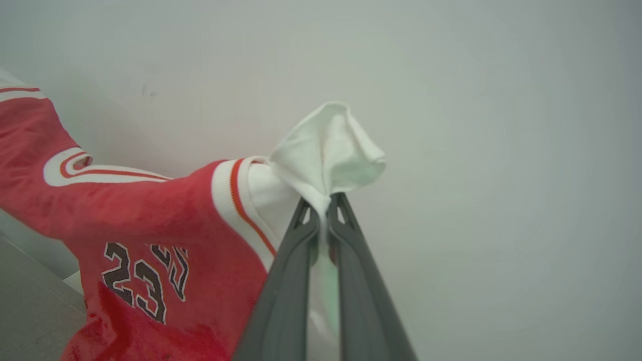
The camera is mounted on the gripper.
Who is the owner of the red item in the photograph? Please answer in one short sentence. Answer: The owner of the red item cannot be determined from the photograph.
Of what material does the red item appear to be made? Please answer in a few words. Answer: Soft woven or knitted fabric
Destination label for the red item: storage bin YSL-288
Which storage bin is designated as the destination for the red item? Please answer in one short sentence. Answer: The designated destination is storage bin YSL-288.
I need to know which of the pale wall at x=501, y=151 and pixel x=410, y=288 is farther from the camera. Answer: pixel x=410, y=288
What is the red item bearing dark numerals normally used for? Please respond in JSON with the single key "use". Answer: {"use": "being worn as clothing"}
